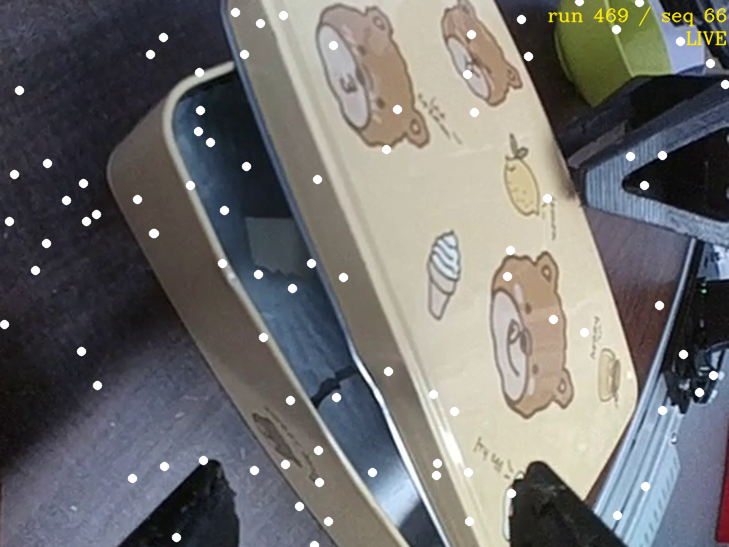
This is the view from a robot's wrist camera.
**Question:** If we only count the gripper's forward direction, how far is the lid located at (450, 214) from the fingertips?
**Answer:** 5.9cm

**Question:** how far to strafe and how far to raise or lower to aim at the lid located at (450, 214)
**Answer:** right 1.9cm, up 3.1cm

